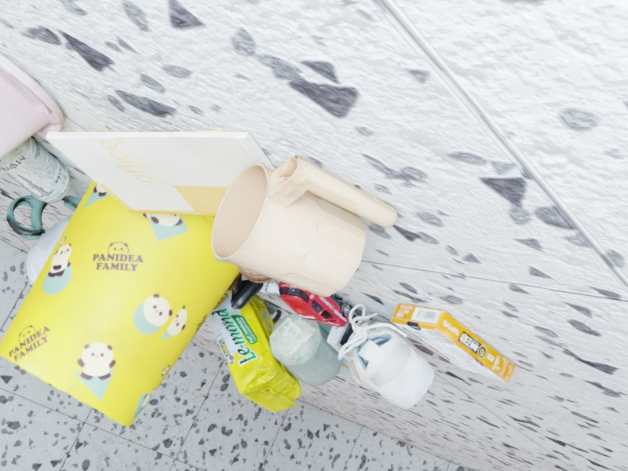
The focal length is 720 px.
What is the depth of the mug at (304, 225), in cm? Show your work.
Opposite edges: (226, 190), (360, 263)
Real size ≈ 12.5 cm
Size in pixels = √((360 - 226)² + (263 - 190)²) = 153 px
Distance = focal length · real size / size in pixels = 720 · 12.5 / 153 = 58.8 cm
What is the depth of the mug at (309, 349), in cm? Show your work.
Opposite edges: (276, 322), (335, 376)
Real size ≈ 11.8 cm
Size in pixels = √((335 - 276)² + (376 - 322)²) = 80 px
Distance = focal length · real size / size in pixels = 720 · 11.8 / 80 = 106.2 cm
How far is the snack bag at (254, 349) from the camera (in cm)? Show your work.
Opposite edges: (228, 296), (277, 411)
Real size ≈ 19.6 cm
Size in pixels = √((277 - 228)² + (411 - 296)²) = 125 px
Distance = focal length · real size / size in pixels = 720 · 19.6 / 125 = 112.9 cm
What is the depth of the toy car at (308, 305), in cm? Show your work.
Opposite edges: (280, 297), (346, 316)
Real size ≈ 9.0 cm
Size in pixels = √((346 - 280)² + (316 - 297)²) = 69 px
Distance = focal length · real size / size in pixels = 720 · 9.0 / 69 = 93.9 cm
